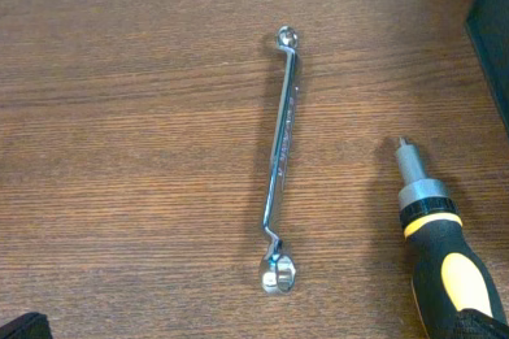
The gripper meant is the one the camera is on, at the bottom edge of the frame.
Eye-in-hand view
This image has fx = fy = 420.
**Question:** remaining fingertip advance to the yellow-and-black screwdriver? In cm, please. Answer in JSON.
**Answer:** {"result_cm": 5.5}

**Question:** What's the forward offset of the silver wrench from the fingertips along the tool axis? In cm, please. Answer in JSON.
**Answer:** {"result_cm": 8.6}

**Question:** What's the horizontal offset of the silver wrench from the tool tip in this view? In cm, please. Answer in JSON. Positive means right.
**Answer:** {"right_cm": 1.1}

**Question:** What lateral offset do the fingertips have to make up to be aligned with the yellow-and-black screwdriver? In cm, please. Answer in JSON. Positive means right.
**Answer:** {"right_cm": 7.6}

